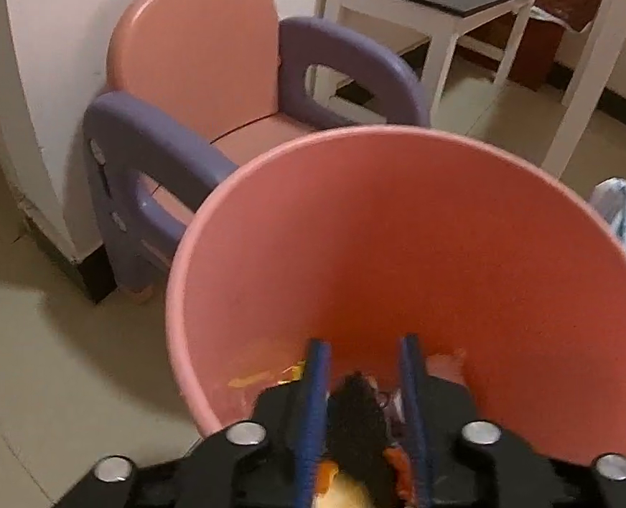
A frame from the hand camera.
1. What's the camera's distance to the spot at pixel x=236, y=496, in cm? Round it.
7
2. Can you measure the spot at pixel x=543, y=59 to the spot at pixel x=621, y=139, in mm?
441
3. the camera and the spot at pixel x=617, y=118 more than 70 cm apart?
Yep
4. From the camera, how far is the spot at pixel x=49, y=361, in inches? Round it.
26
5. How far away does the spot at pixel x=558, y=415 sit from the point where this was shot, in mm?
206
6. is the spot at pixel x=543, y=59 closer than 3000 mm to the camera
Yep
